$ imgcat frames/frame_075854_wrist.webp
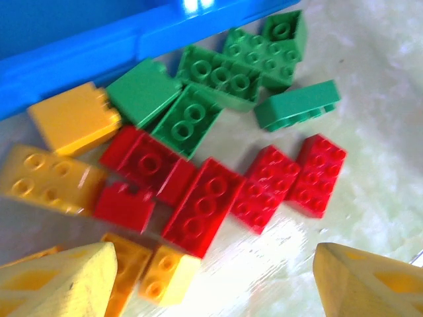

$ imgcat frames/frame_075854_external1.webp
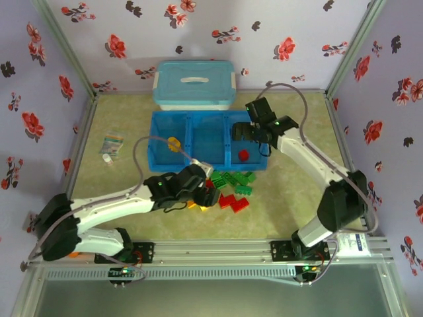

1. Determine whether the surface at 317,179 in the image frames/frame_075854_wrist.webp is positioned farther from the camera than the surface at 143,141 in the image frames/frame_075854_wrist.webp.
Yes
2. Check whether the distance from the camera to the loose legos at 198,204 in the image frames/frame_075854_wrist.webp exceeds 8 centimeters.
Yes
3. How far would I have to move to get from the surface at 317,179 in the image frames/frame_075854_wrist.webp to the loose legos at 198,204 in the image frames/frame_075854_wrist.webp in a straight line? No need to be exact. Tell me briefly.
Somewhere around 10 centimeters.
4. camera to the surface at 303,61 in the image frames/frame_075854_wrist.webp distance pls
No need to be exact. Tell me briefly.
Estimated at 25 centimeters.
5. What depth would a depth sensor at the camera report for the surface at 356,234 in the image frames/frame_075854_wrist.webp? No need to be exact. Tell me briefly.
23 centimeters.
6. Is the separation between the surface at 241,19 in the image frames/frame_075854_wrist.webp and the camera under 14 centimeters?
No
